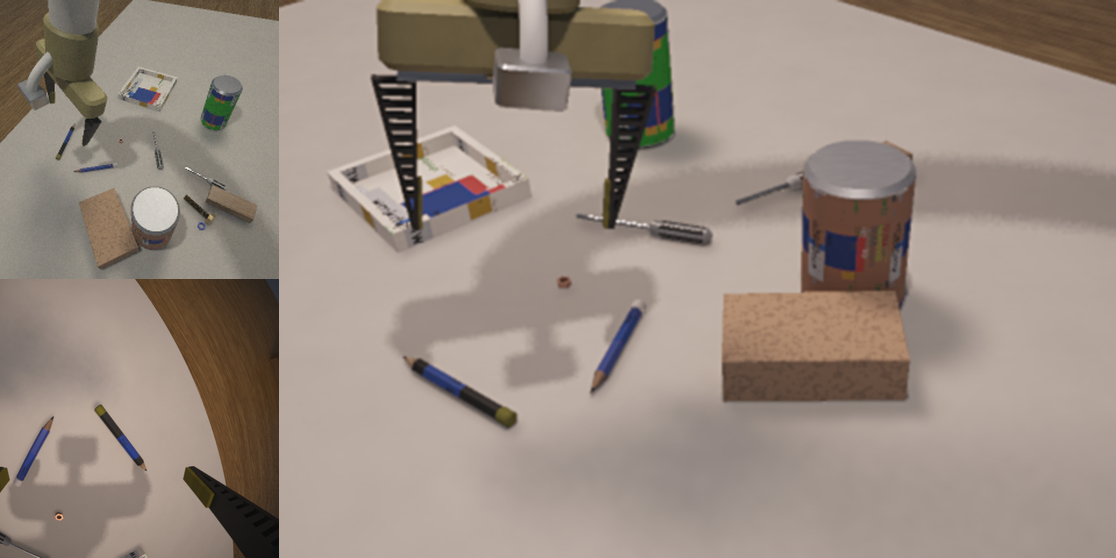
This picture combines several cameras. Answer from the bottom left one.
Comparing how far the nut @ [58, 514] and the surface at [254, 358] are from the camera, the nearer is the nut @ [58, 514].
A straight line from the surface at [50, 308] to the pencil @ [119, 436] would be 0.191 meters long.
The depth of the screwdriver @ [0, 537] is 0.140 meters.
